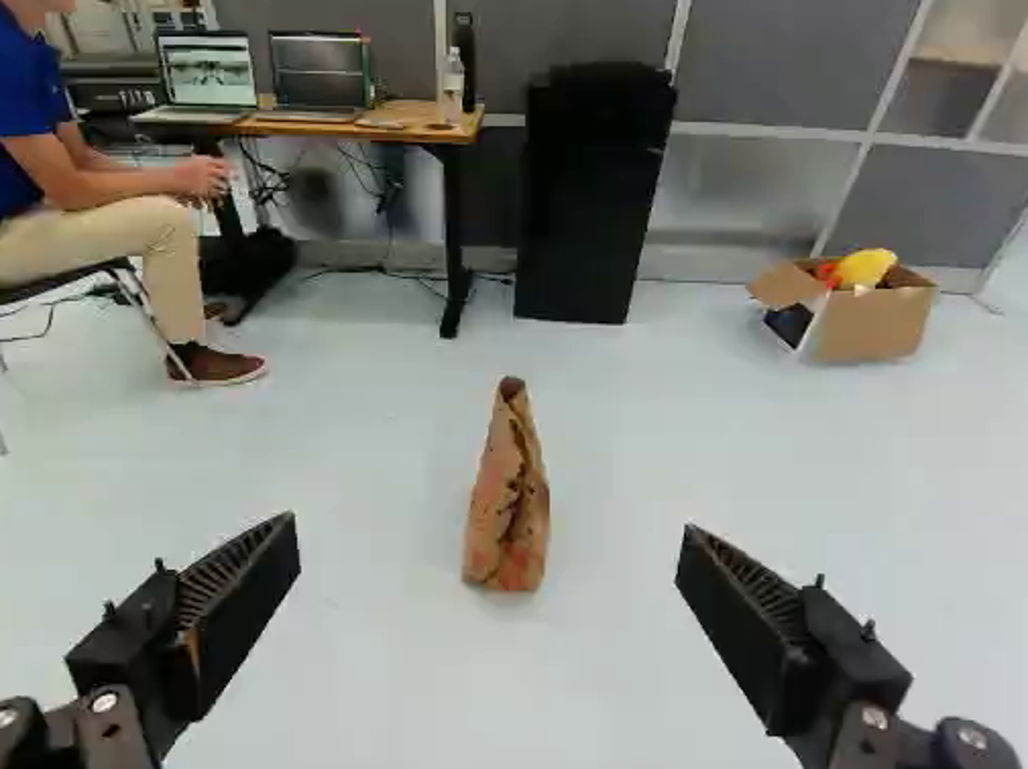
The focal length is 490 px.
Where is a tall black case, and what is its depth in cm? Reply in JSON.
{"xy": [595, 200], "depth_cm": 165.7}
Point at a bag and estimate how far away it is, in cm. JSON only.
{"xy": [509, 495], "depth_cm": 91.9}
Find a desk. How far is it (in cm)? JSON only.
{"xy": [410, 125], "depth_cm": 140.5}
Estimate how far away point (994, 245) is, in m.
2.079
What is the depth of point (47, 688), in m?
0.893
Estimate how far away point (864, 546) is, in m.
1.172
